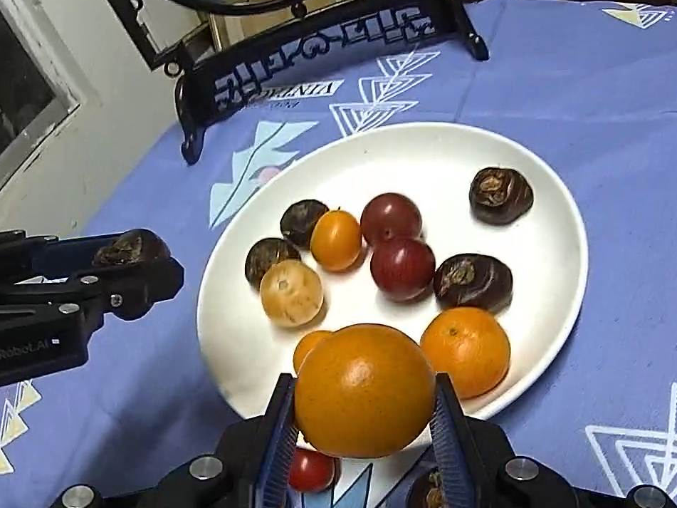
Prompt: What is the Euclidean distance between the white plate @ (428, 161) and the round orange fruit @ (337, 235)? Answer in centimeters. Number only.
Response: 10.5

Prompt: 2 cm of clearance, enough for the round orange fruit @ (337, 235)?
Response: No

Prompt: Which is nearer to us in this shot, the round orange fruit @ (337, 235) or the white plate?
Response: round orange fruit

